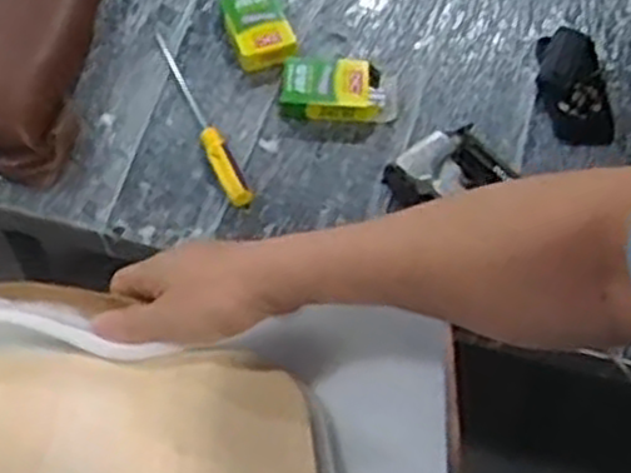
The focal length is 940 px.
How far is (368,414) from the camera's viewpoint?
2.079 feet

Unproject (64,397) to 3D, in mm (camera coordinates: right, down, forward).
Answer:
(-161, 103, 613)

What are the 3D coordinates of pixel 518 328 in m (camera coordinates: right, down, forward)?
(0.113, 0.051, 0.522)

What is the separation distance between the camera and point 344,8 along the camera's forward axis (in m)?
1.31

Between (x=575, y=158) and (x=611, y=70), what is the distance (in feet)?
0.45

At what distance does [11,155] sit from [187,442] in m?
0.64

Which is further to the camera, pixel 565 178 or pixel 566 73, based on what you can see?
pixel 566 73

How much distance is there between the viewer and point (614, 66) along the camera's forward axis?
123.1cm

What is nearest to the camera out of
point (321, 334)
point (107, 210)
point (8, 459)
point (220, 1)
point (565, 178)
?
point (565, 178)

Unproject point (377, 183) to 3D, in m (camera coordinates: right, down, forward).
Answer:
(0.075, -0.064, 1.139)

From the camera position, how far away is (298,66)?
120.5cm

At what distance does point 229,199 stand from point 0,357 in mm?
536

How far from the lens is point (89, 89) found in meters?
1.22

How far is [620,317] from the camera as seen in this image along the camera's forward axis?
0.49 m

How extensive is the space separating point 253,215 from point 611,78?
0.51m

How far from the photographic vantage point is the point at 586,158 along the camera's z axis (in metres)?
1.19

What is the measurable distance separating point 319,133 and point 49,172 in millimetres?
335

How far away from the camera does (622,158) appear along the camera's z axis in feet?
3.92

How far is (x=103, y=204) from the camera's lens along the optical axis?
1135 mm

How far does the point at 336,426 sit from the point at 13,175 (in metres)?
0.67

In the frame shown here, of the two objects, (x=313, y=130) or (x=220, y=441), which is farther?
(x=313, y=130)

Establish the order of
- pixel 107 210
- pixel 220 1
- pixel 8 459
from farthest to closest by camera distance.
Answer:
pixel 220 1, pixel 107 210, pixel 8 459

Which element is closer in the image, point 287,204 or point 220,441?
point 220,441
